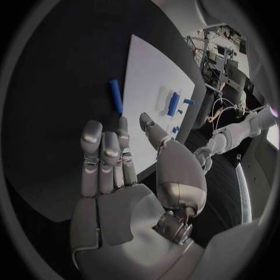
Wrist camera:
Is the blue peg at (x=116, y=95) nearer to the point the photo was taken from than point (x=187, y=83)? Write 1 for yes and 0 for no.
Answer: 1
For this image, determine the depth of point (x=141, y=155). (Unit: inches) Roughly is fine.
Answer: Looks like 12 in.
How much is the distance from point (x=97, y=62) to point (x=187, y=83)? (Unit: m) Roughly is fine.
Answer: Somewhere around 0.33 m.
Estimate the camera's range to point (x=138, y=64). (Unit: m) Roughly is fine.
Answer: About 0.13 m.
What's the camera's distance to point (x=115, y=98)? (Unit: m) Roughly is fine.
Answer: Close to 0.13 m.
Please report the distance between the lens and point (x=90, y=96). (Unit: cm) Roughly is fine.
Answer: Its depth is about 11 cm.
